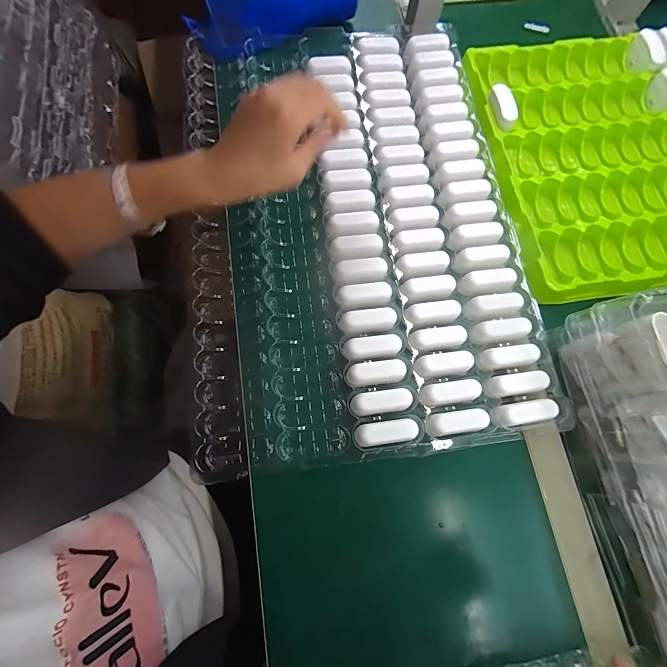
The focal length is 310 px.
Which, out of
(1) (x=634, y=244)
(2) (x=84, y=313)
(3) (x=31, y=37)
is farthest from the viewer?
(2) (x=84, y=313)

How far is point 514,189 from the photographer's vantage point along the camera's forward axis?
40.1 cm

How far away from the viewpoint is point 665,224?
1.301 feet

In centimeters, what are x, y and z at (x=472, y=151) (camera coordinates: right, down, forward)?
(18.3, -23.7, 41.8)

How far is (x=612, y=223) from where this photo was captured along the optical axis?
396 mm

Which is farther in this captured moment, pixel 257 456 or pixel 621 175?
pixel 621 175

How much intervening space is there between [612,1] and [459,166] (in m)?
0.435

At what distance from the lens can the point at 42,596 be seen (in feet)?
0.589

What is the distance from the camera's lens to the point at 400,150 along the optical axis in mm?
412

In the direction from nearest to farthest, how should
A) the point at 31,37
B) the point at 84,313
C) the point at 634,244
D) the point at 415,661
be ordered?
the point at 415,661 → the point at 634,244 → the point at 31,37 → the point at 84,313

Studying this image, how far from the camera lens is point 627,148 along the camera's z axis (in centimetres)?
44.7

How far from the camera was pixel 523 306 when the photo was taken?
1.195ft

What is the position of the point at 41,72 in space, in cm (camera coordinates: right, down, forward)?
(-54.0, -48.0, 60.5)

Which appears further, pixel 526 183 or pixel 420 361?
pixel 526 183

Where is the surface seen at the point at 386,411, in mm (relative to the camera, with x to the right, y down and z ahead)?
(56, 83, 328)

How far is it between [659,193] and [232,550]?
741 millimetres

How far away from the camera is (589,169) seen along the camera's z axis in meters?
0.419

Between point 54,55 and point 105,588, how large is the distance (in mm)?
946

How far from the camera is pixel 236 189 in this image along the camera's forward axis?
0.292 metres

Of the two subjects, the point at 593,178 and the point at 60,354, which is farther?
the point at 60,354

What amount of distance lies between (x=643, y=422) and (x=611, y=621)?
0.193m

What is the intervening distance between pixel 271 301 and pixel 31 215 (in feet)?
0.717

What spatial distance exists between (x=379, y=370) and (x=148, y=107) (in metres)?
1.309
